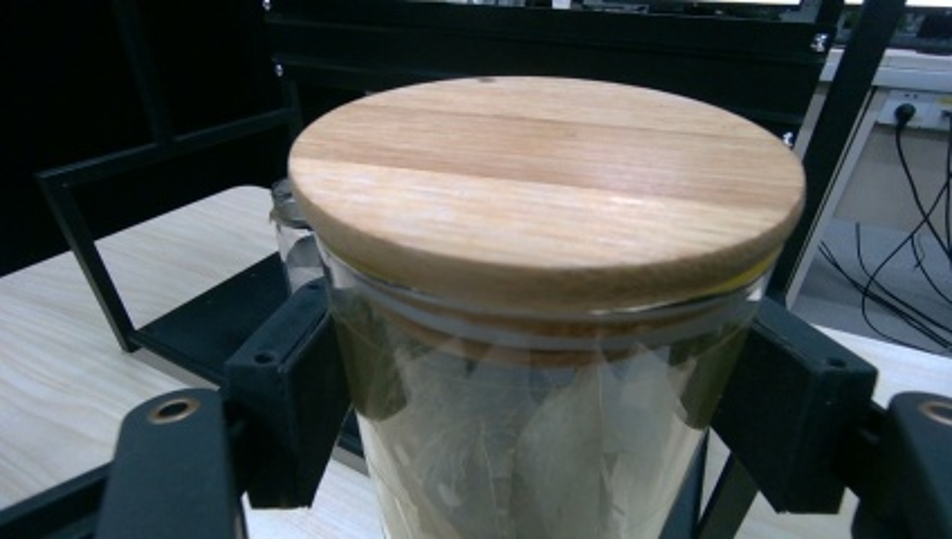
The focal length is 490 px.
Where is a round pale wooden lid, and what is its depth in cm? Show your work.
Position in the image: (519, 194)
Edge pixels: (293, 181), (798, 209)
Size in pixels = sqrt((798 - 293)**2 + (209 - 181)**2) = 506 px
Real size ~ 6.0 cm
Distance from the camera = focal length * real size / size in pixels = 490 * 6.0 / 506 = 5.8 cm
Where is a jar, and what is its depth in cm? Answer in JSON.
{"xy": [553, 216], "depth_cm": 5.4}
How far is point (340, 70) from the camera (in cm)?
38.9
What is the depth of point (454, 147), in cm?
7.0
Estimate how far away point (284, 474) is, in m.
0.076
